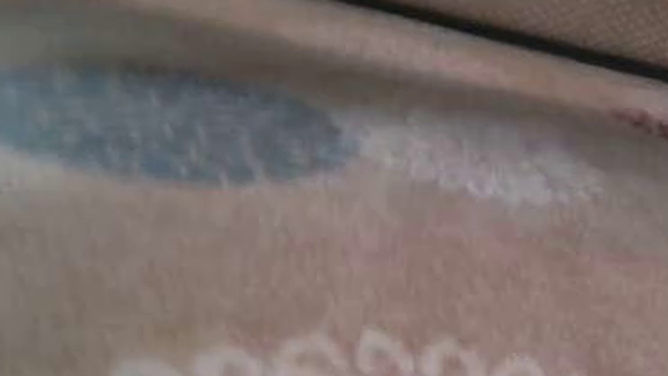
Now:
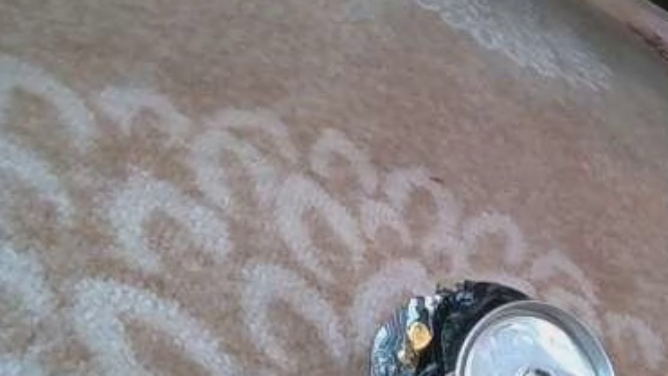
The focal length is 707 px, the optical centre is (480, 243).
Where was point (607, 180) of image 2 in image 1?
[611, 289]
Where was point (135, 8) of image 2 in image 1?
[200, 277]
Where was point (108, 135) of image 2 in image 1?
out of view
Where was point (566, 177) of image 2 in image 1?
[573, 299]
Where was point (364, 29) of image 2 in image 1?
[377, 222]
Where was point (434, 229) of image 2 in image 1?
out of view
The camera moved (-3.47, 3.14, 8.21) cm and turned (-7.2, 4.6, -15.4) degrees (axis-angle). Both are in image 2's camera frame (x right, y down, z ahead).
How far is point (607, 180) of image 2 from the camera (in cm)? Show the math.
Same point in image 1: (611, 289)
Lens distortion: small
Corrected for the turn = (611, 289) rotated by (7.2, -4.6, 15.4) degrees = (548, 226)
Disparity in x = 548 - 607 = -59 px
Pixels from centre = 548 - 480 = 68 px
Depth = (focal length · move right - pixels from centre · move ahead) / disparity = (707 · (-3.47) - 68 · 8.21) / (-59) = (-2453.29 - 558.28) / (-59) = -3011.57 / (-59) = 51.0 cm
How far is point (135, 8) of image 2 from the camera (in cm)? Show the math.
Same point in image 1: (200, 277)
Lens distortion: small
Corrected for the turn = (200, 277) rotated by (7.2, -4.6, 15.4) degrees = (143, 102)
Disparity in y = 102 - 8 = 94 px
Pixels from centre = 102 - 243 = -141 px
Depth = (focal length · move down - pixels from centre · move ahead) / disparity = (707 · 3.14 - (-141) · 8.21) / 94 = (2219.98 - (-1157.61)) / 94 = 3377.59 / 94 = 35.9 cm
